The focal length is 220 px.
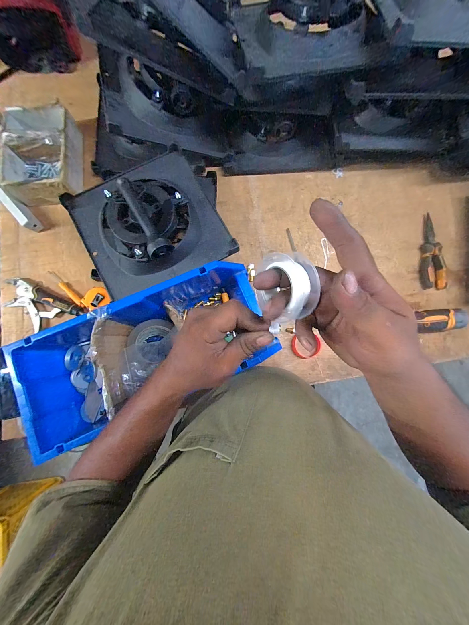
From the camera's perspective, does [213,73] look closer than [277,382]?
No

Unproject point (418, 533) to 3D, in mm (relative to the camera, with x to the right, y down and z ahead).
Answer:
(124, 149, 150)

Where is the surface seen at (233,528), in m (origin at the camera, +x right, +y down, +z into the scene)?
(-0.001, 0.153, 0.158)

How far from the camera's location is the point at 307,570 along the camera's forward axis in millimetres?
139

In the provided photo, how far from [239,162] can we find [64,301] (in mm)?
579

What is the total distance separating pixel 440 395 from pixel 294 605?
0.203 meters

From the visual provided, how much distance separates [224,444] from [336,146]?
28.58 inches

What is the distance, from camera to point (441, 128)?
20.96 inches

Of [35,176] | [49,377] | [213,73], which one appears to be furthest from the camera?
[35,176]

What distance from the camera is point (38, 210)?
56.6 cm

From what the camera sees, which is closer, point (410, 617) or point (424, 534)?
point (410, 617)

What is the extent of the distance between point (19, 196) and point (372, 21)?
2.719ft

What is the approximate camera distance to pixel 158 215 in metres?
0.452

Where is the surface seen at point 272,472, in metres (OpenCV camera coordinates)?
(0.034, 0.142, 0.198)

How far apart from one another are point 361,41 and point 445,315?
597mm

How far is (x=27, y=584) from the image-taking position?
0.180 metres

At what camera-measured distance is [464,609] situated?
0.122 metres

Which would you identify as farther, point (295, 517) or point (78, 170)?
point (78, 170)

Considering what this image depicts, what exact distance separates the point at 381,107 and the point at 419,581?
2.511ft

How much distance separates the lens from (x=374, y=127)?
0.541m

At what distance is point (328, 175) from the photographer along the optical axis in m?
0.629

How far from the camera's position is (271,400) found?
28.9 centimetres

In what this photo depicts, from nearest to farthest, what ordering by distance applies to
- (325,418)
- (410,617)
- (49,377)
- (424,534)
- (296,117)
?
(410,617), (424,534), (325,418), (49,377), (296,117)
